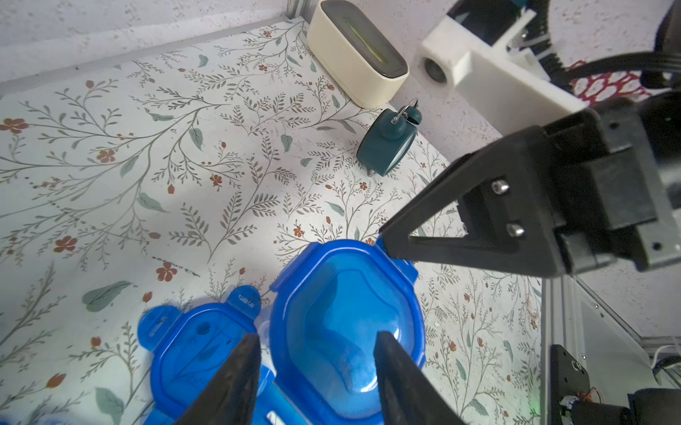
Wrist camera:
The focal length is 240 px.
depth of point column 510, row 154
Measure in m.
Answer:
0.094
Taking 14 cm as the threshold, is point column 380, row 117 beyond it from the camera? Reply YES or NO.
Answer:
YES
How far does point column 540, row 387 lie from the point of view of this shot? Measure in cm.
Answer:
35.5
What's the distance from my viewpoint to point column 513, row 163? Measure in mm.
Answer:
94
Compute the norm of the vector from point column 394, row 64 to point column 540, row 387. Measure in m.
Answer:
0.547
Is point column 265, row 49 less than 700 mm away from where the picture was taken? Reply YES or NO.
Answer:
YES
